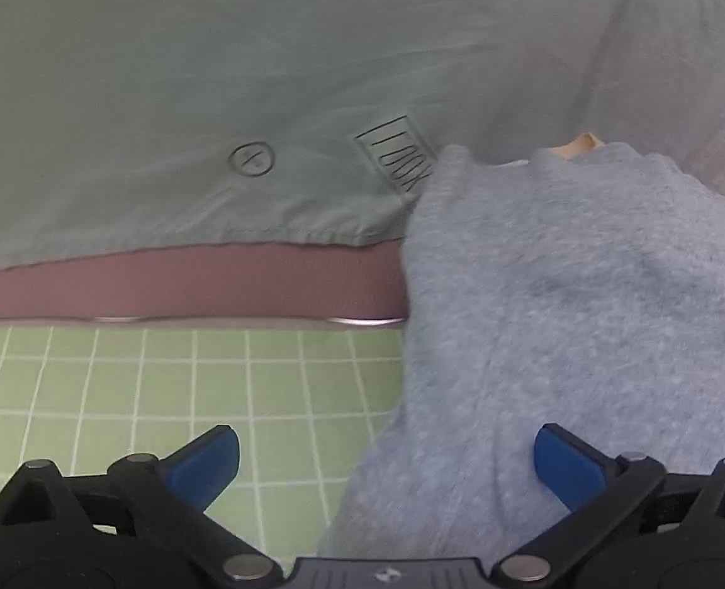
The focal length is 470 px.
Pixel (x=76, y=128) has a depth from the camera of 23 cm.
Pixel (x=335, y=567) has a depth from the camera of 6 cm.
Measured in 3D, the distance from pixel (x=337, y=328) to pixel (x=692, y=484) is 29 cm.
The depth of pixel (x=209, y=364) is 31 cm.
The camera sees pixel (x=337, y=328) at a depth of 35 cm.
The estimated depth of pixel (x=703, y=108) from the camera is 27 cm.
